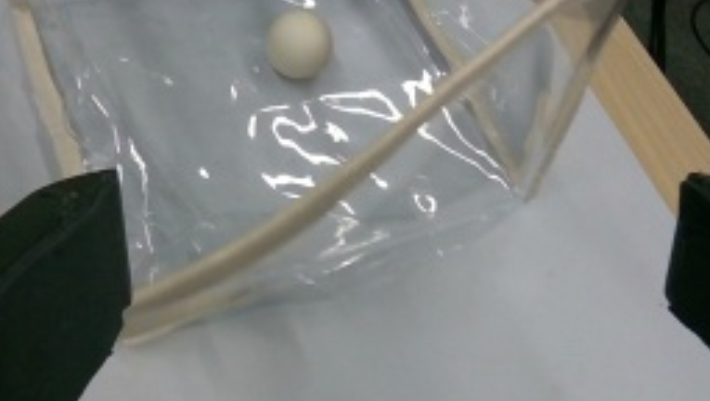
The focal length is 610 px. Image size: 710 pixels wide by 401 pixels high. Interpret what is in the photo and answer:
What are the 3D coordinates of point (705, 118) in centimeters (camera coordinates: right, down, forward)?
(79.5, -18.7, 136.5)

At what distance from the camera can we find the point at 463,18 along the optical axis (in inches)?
16.50

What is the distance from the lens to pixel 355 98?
37.1 centimetres

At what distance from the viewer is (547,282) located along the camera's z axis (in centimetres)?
35.7

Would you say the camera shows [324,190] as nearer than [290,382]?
Yes

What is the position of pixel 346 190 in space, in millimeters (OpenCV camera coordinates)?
(-2, -2, 146)

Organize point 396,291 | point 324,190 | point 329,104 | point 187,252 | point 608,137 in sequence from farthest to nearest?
point 608,137 > point 329,104 > point 396,291 > point 187,252 > point 324,190

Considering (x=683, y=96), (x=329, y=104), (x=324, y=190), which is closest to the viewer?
(x=324, y=190)

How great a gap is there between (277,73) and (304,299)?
138 mm

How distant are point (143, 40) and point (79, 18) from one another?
3.8cm

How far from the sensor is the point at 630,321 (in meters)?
0.36

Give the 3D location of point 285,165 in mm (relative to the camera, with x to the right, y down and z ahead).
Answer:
(-39, -20, 342)

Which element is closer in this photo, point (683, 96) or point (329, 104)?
point (329, 104)

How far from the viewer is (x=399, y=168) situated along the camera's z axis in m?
0.36

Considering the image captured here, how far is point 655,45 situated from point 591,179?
1208 mm

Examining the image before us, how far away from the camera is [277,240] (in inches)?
5.51

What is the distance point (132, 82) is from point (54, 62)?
4.3 cm

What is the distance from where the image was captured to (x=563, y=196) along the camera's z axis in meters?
0.39

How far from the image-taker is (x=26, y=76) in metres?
0.32

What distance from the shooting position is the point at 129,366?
11.12 inches

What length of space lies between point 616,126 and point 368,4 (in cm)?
19.1

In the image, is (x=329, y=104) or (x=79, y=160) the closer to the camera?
(x=79, y=160)

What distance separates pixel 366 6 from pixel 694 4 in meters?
1.45
